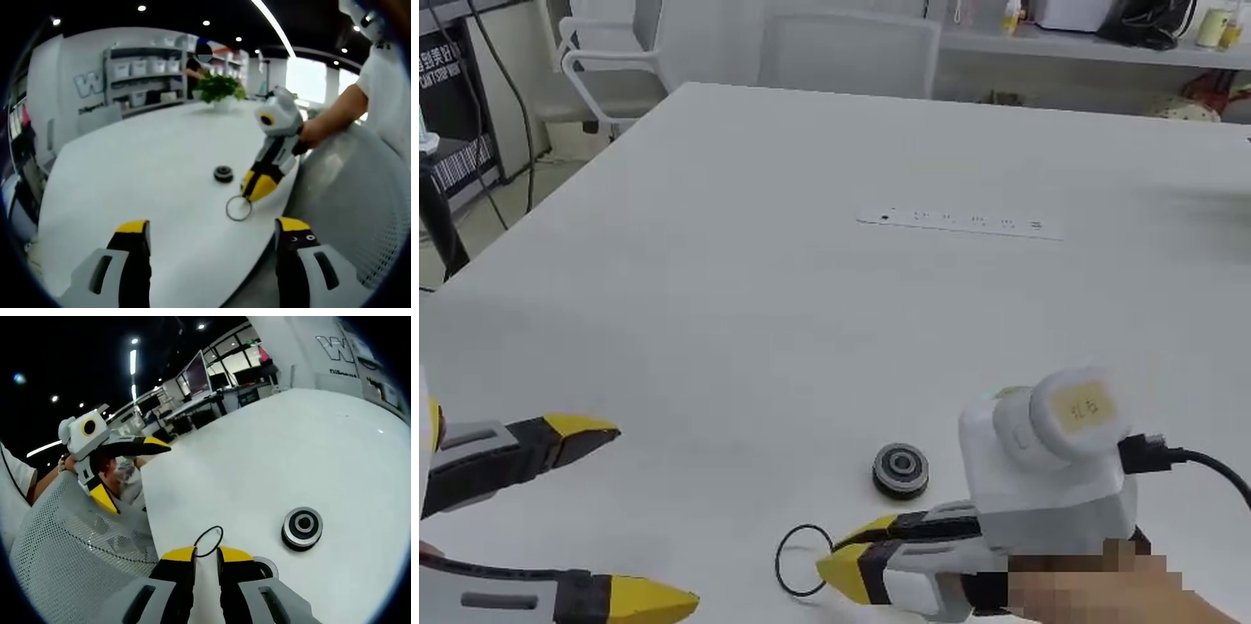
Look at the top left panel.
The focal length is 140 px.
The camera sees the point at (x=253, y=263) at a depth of 137 millimetres.
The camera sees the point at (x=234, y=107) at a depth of 1221 millimetres.
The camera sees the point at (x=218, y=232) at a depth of 187 millimetres.
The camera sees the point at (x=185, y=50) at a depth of 1916 millimetres.
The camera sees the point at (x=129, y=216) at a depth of 203 millimetres.
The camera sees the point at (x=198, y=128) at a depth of 631 millimetres.
